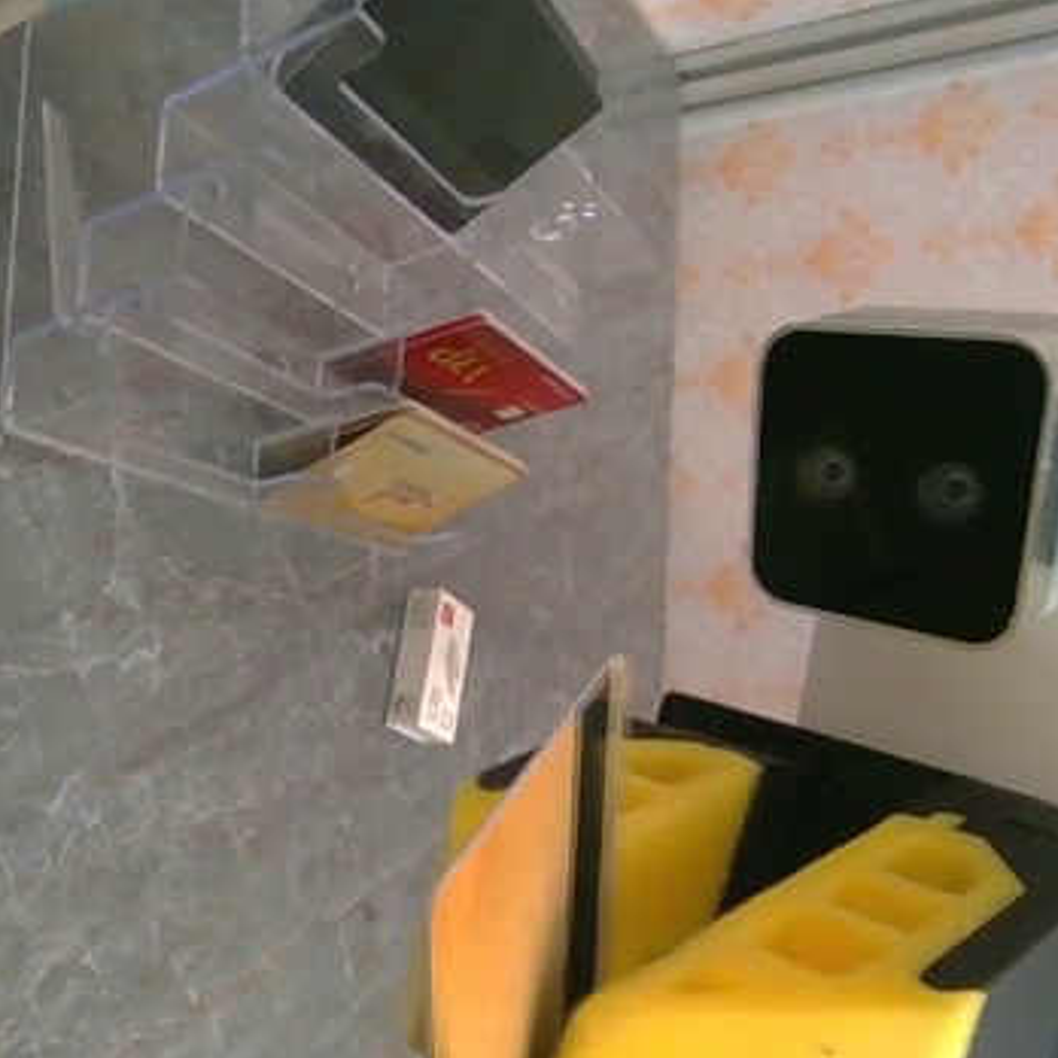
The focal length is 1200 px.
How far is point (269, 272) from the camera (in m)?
0.34
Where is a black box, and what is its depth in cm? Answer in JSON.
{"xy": [448, 80], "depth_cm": 27.8}
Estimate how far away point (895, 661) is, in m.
0.18
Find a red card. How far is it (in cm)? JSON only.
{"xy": [481, 372], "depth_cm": 38.2}
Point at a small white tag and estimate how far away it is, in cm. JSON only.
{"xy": [433, 667], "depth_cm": 45.7}
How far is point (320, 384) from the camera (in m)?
0.35
